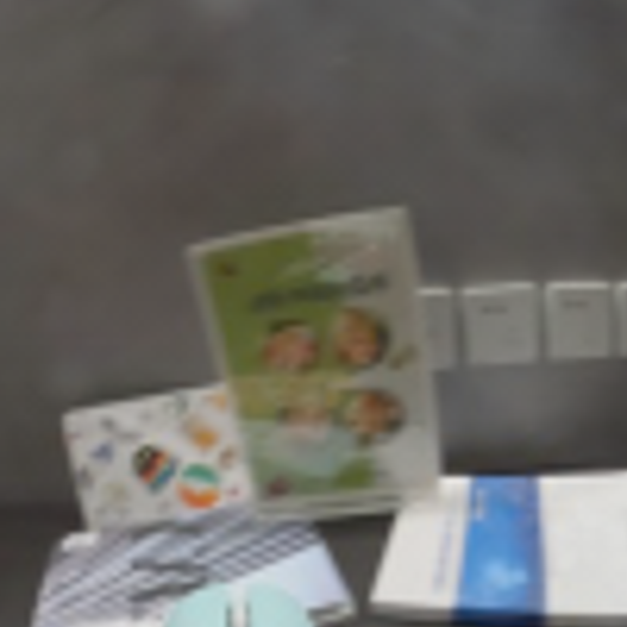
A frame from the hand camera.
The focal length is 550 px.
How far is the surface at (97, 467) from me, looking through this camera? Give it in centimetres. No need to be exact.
It's about 61 centimetres away.
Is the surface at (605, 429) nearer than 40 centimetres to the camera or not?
No.
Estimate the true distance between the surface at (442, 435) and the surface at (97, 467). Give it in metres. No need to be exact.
Somewhere around 0.42 metres.
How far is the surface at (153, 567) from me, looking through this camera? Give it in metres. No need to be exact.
It's 0.51 metres away.
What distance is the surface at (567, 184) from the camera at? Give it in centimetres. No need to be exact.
57 centimetres from the camera.
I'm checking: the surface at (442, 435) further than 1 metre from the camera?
No.
